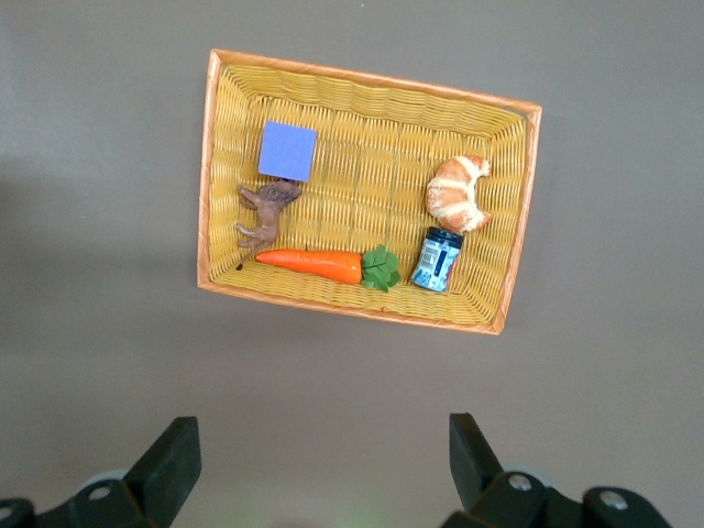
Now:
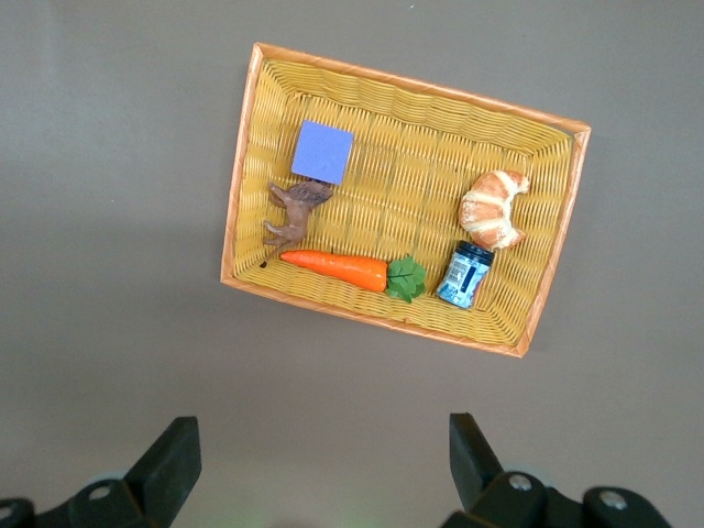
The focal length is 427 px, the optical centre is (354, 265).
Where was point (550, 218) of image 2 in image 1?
[513, 197]
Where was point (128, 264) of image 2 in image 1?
[104, 279]
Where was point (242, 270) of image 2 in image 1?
[218, 273]
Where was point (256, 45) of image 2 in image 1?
[213, 51]
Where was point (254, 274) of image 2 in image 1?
[231, 277]
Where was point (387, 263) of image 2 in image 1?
[361, 255]
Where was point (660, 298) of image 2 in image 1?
[625, 266]
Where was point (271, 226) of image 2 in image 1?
[243, 228]
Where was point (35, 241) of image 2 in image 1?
[7, 264]
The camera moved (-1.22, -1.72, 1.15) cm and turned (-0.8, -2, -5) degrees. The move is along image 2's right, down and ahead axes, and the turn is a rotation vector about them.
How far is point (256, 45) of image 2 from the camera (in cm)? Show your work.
Same point in image 1: (213, 51)
Lens distortion: small
Without the rotation = (213, 51) rotated by (0.8, 2, 5) degrees = (248, 35)
Parallax in y = 35 - 45 = -10 px
Pixels from centre = 35 - 265 = -230 px
Depth = (focal length × move down - pixels from centre × move ahead) / parallax = (427 × (-1.72) - (-230) × 1.15) / (-10) = (-734.44 - (-264.5)) / (-10) = -469.94 / (-10) = 47.0 cm
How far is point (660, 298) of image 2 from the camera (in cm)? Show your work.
Same point in image 1: (625, 266)
Lens distortion: small
Without the rotation = (625, 266) rotated by (0.8, 2, 5) degrees = (645, 285)
Parallax in x = 645 - 660 = -15 px
Pixels from centre = 645 - 354 = 291 px
Depth = (focal length × move right - pixels from centre × move ahead) / parallax = (427 × (-1.22) - 291 × 1.15) / (-15) = (-520.94 - 334.65) / (-15) = -855.59 / (-15) = 57.0 cm
